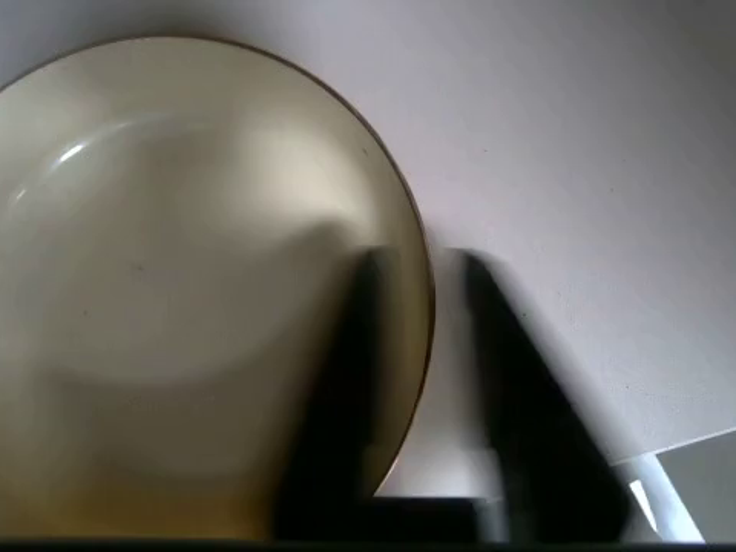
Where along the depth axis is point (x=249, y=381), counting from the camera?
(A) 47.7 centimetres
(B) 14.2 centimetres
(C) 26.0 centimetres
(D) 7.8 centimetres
B
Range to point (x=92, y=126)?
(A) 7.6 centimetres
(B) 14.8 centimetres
B
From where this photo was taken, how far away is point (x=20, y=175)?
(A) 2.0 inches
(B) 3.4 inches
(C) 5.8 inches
C
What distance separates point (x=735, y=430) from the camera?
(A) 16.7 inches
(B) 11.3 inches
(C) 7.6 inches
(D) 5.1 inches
D
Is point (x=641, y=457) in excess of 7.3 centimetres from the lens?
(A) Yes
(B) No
A
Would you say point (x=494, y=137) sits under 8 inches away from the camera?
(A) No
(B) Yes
B
